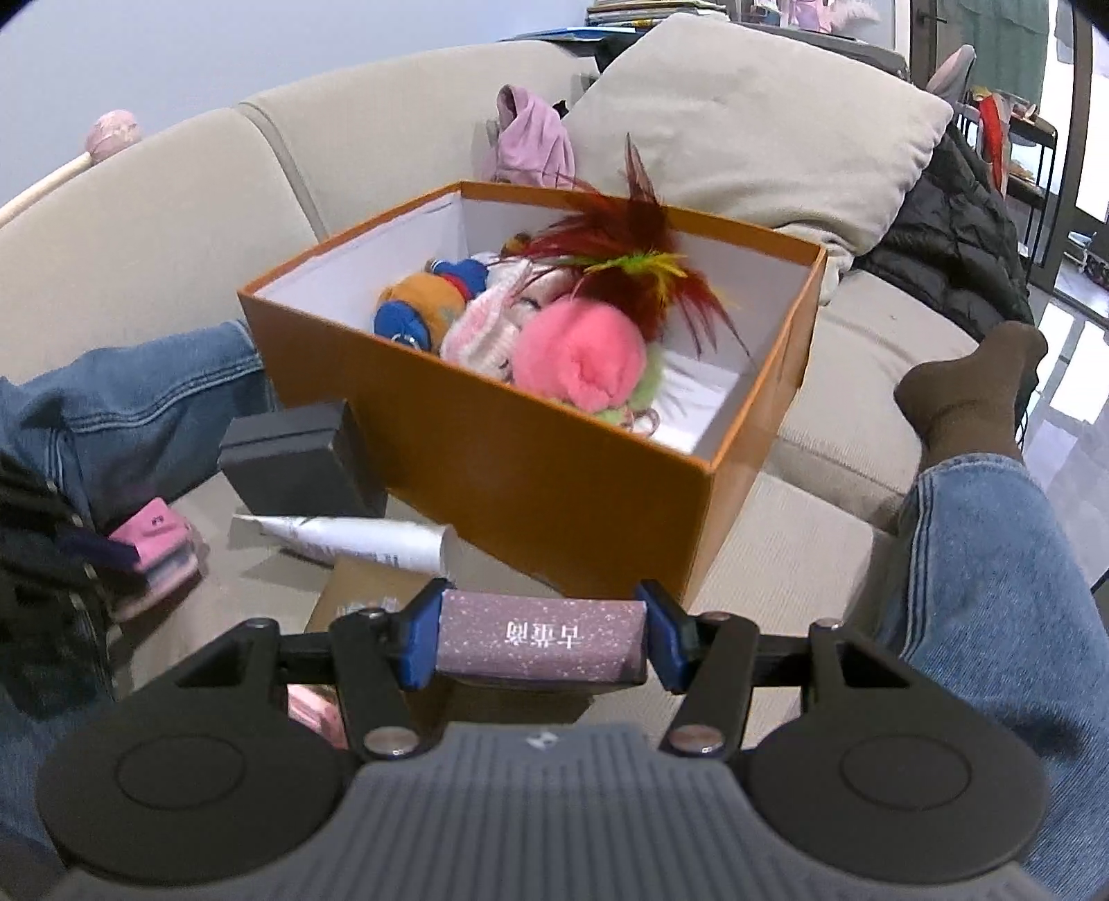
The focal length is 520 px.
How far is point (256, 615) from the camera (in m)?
0.253
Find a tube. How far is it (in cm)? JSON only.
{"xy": [406, 545], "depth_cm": 23.0}
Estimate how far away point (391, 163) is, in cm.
51.2
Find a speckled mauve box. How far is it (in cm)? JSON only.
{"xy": [491, 636], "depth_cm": 12.5}
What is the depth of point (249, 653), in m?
0.073
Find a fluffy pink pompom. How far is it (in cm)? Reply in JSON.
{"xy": [579, 351], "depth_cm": 29.4}
